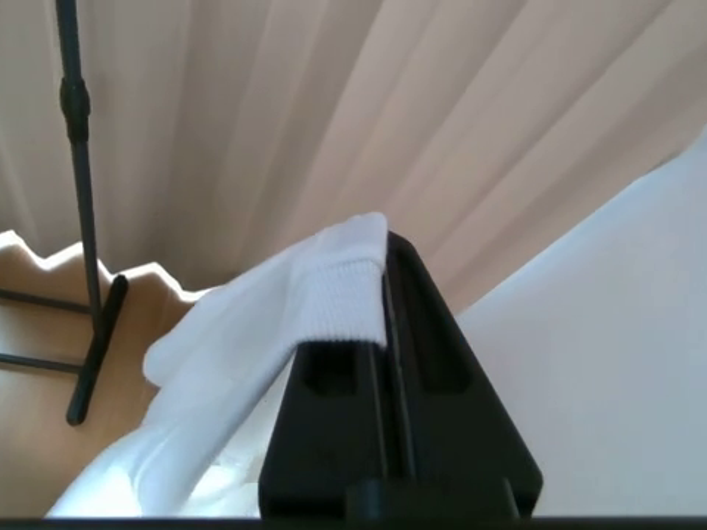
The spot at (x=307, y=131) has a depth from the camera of 90.6 centimetres.
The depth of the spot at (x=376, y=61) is 77.1 centimetres.
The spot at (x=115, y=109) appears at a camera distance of 87.7 centimetres.
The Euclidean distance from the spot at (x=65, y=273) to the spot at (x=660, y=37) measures 142.8 centimetres.
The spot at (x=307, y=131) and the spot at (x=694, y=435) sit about 82.9 centimetres from each other.
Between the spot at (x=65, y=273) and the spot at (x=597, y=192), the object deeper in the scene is the spot at (x=65, y=273).
